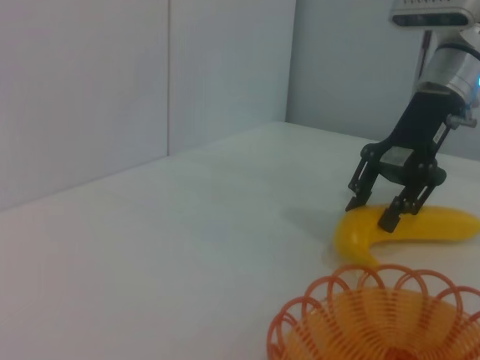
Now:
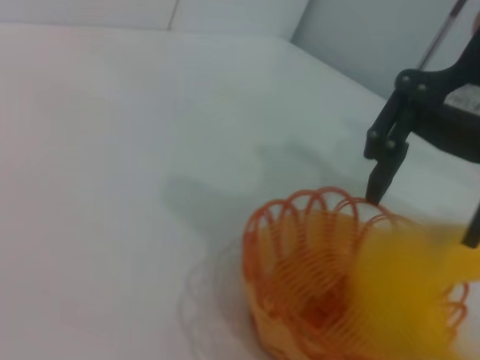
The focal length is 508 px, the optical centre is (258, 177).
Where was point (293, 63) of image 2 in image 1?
[291, 140]
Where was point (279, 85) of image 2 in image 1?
[282, 168]
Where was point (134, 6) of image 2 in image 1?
[129, 147]
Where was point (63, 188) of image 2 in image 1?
[98, 352]
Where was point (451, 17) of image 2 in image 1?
[423, 49]
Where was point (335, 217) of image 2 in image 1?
[360, 293]
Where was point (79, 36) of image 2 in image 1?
[87, 192]
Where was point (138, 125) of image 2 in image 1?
[156, 260]
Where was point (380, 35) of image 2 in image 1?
[364, 87]
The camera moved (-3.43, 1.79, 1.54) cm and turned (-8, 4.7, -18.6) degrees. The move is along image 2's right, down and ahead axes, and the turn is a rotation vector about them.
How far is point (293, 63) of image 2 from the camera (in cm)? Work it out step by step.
Same point in image 1: (291, 140)
Lens distortion: small
Without the rotation = (291, 140) rotated by (8, -4.7, 18.6) degrees = (272, 75)
Disparity in x = 272 − 293 = -21 px
Pixels from centre = 272 − 258 = 14 px
Depth = (focal length × move right − pixels from centre × move ahead) ÷ disparity = (508 × (-3.43) − 14 × 1.54) ÷ (-21) = (-1742.44 − 21.56) ÷ (-21) = -1764 ÷ (-21) = 84.0 cm
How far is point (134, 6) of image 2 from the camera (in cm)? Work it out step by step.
Same point in image 1: (129, 147)
Lens distortion: small
Without the rotation = (129, 147) rotated by (8, -4.7, 18.6) degrees = (110, 26)
Disparity in x = 110 − 134 = -24 px
Pixels from centre = 110 − 258 = -148 px
Depth = (focal length × move right − pixels from centre × move ahead) ÷ disparity = (508 × (-3.43) − (-148) × 1.54) ÷ (-24) = (-1742.44 − (-227.92)) ÷ (-24) = -1514.52 ÷ (-24) = 63.1 cm
